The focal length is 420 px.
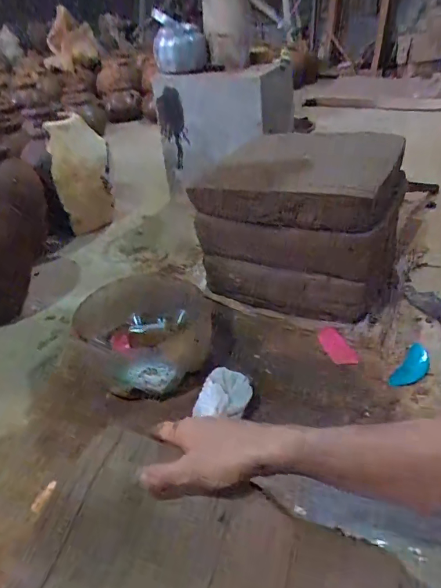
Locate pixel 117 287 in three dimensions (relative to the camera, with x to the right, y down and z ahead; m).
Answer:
(-0.208, -0.012, 0.858)

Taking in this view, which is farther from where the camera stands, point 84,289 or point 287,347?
point 84,289

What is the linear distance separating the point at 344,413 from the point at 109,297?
492mm

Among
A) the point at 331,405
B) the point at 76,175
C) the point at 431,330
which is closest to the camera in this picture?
the point at 331,405

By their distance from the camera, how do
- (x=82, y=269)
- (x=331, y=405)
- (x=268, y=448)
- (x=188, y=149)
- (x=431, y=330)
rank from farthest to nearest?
(x=188, y=149)
(x=82, y=269)
(x=431, y=330)
(x=331, y=405)
(x=268, y=448)

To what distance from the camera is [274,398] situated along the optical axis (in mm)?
748

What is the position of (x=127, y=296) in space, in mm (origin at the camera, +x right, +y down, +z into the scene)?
(-191, 4, 871)

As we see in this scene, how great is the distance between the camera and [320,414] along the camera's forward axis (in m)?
0.718

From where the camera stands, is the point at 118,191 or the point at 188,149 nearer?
the point at 118,191

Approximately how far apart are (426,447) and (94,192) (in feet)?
4.102

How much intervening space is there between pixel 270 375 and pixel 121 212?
87.9 centimetres

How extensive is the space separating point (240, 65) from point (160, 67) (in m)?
0.272

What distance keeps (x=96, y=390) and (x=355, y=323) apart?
50.5 centimetres

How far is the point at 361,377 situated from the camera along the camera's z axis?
0.732 metres

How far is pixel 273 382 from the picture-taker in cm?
76.3

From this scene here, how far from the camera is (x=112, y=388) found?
724 millimetres

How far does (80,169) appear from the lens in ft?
4.327

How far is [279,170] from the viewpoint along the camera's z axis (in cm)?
84.3

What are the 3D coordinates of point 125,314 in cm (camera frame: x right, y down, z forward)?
(-19.7, 4.3, 88.2)

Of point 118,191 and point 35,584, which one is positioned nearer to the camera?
point 35,584

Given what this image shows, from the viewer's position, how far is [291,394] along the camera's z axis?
0.744 meters

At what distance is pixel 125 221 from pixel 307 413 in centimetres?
95.8

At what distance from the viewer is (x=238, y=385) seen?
0.685 meters
